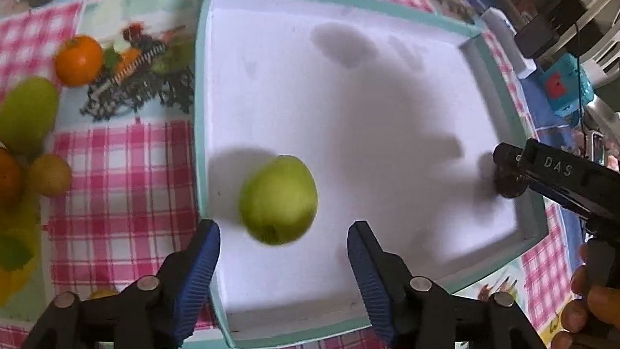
How far from the tray at [397, 11] is the green fruit at [278, 200], in cm? Roughly is fine. Answer in a sentence.
Answer: The segment joining the green fruit at [278, 200] and the tray at [397, 11] has a length of 21 cm.
Can I get the width of the green fruit at [278, 200], in cm? Roughly is fine. Answer in a sentence.
Answer: The green fruit at [278, 200] measures 4 cm across.
please estimate depth for the green fruit at [278, 200]
(in cm) Roughly is fine. Answer in a sentence.
Answer: The distance between the lens and the green fruit at [278, 200] is 13 cm.
Compare the tray at [397, 11] with the tabletop at [121, 170]: which one is closer to the camera? Answer in a sentence.
Answer: In the comparison between the tray at [397, 11] and the tabletop at [121, 170], the closer to the camera is the tabletop.
